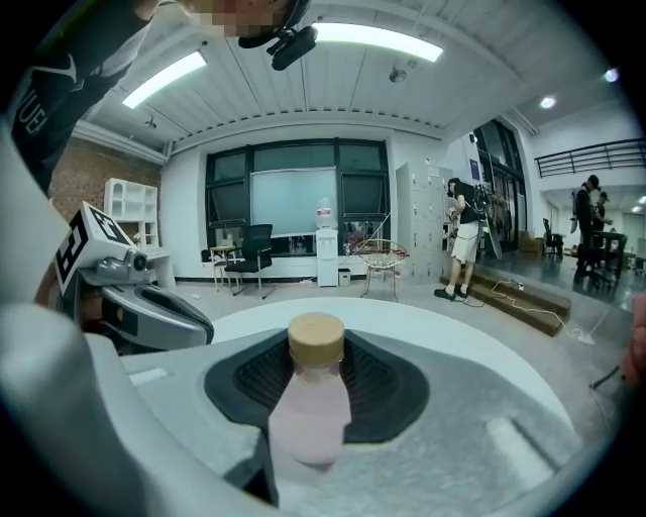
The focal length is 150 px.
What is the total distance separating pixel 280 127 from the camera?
2.089 metres

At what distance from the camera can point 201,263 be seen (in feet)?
8.037

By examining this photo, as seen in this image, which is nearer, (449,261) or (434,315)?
(434,315)

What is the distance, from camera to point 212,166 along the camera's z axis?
8.331ft

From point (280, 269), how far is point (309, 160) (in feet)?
6.829

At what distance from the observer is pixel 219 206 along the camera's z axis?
2.662 m

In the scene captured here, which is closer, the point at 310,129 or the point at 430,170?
the point at 430,170

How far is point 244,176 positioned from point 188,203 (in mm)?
1219

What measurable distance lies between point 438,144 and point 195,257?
17.197 feet

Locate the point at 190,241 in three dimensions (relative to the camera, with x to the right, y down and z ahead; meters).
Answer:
(-2.481, -0.241, 2.380)

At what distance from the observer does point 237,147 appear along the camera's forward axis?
2.464 m

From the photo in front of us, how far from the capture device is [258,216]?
2.701 meters

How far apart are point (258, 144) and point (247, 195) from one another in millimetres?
1054

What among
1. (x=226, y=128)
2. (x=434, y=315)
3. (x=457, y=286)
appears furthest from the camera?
(x=226, y=128)

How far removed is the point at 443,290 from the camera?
1.611m

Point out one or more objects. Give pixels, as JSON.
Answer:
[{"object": "cork-like cap", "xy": [315, 341]}, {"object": "bottle", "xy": [309, 404]}]

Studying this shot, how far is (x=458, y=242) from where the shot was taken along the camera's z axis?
1.442m

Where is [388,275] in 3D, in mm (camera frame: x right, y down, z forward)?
(1087, 333, 2322)
